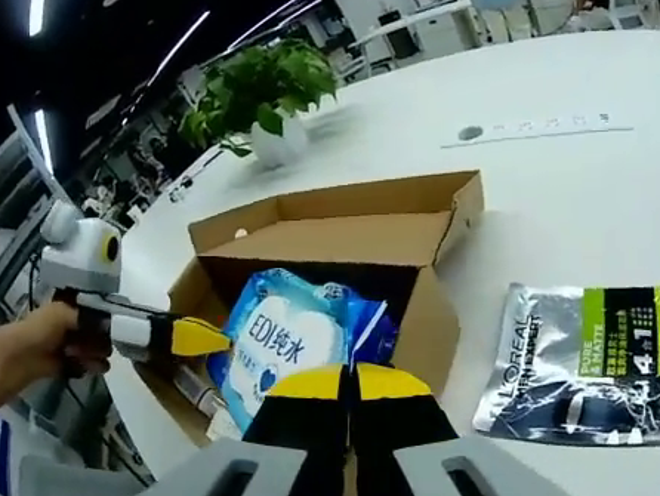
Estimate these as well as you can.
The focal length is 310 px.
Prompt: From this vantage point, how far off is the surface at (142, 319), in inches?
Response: 7.9 in.

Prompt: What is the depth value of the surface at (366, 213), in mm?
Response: 366 mm.

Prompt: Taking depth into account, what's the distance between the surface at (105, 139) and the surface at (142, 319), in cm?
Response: 694.8 cm.

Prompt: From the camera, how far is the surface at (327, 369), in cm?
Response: 10.6 cm.

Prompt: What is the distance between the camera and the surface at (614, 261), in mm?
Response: 173 mm.

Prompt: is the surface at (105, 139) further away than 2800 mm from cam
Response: Yes.

